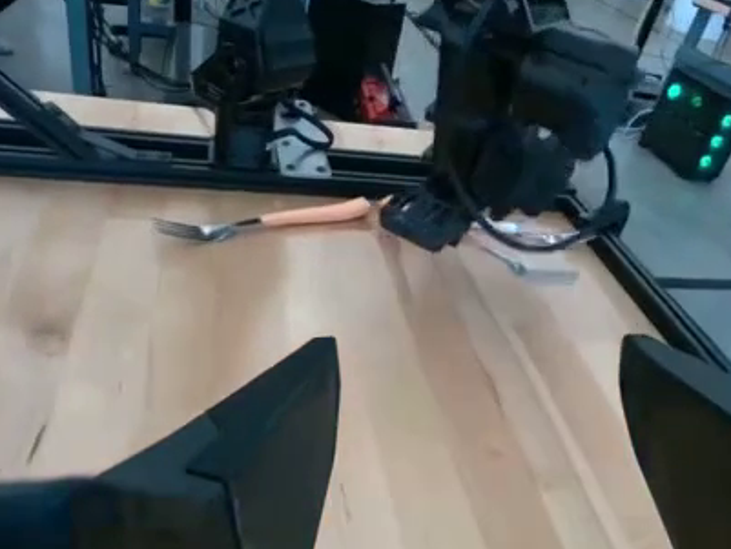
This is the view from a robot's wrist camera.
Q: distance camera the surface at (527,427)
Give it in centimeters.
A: Somewhere near 40.3 centimeters.
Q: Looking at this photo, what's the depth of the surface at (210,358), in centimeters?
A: 40.8 centimeters.
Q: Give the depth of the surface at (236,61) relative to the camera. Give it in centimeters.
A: Roughly 52.2 centimeters.
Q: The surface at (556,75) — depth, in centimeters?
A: Depth: 36.4 centimeters.
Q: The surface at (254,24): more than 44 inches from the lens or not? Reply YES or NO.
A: NO
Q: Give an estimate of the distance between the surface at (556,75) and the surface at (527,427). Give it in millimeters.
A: The distance is about 235 millimeters.
